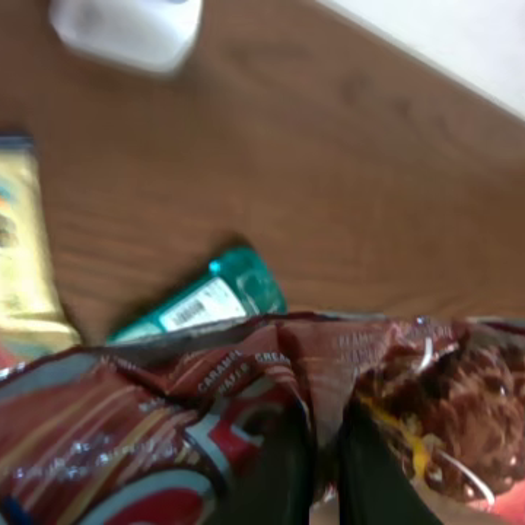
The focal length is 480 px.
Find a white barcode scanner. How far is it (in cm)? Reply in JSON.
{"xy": [136, 34], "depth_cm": 32.8}
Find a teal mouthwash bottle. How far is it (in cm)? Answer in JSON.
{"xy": [234, 292], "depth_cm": 36.0}
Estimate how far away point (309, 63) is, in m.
0.48
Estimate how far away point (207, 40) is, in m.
0.41
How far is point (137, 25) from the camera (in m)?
0.32
